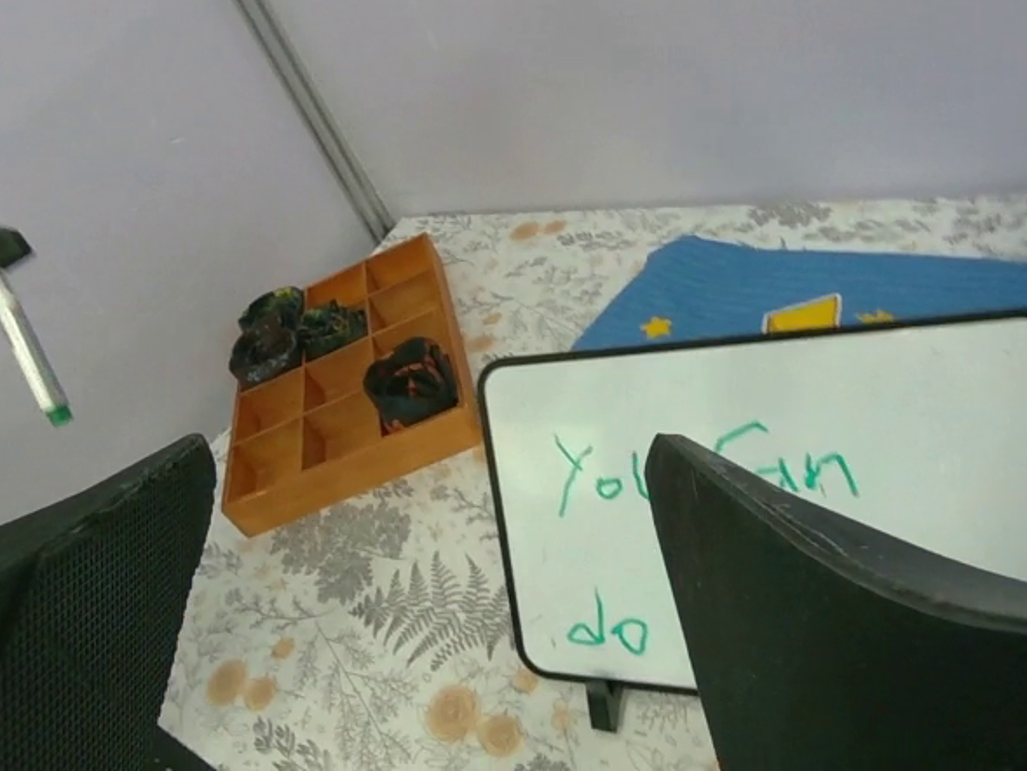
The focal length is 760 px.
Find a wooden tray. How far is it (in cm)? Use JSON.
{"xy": [314, 456], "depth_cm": 76.1}
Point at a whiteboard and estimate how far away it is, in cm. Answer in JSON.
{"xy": [905, 421], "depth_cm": 36.6}
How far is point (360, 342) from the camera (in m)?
0.83
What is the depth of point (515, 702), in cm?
51.3
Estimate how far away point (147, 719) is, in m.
0.12
